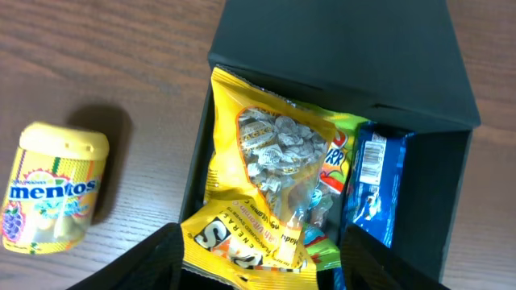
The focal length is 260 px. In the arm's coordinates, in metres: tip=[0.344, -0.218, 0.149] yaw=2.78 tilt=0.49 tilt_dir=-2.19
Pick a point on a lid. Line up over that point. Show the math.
Lid: at (47, 139)
Where the gripper would land: (241, 195)
Error right in the picture ≈ -0.135 m
Error up in the picture ≈ 0.039 m
Picture right, in the arm's axes = (cos(yaw), sin(yaw)) = (cos(2.78), sin(2.78)) = (-0.935, 0.354)
Picture up, in the arm's axes = (-sin(yaw), cos(yaw)) = (-0.354, -0.935)
Move = error right × picture right + error up × picture up = -0.135 × (-0.935, 0.354) + 0.039 × (-0.354, -0.935) = (0.112, -0.084) m
New position = tip + move = (0.344, -0.218) + (0.112, -0.084) = (0.456, -0.302) m
Length of the move = √(0.112² + (-0.084)²) = 0.140 m
Lined up to begin with (within 0.02 m)? 0.140 ≥ 0.02, so no
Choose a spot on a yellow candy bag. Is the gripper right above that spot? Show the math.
Yellow candy bag: at (272, 138)
Where the gripper would land: (241, 195)
Error right in the picture ≈ 0.020 m
Error up in the picture ≈ 0.040 m
Picture right, in the arm's axes = (cos(yaw), sin(yaw)) = (cos(2.78), sin(2.78)) = (-0.935, 0.354)
Picture up, in the arm's axes = (-sin(yaw), cos(yaw)) = (-0.354, -0.935)
Move = error right × picture right + error up × picture up = 0.020 × (-0.935, 0.354) + 0.040 × (-0.354, -0.935) = (-0.033, -0.030) m
New position = tip + move = (0.344, -0.218) + (-0.033, -0.030) = (0.311, -0.248) m
Length of the move = √((-0.033)² + (-0.030)²) = 0.045 m
Lined up (within 0.02 m)? 0.045 ≥ 0.02, so no
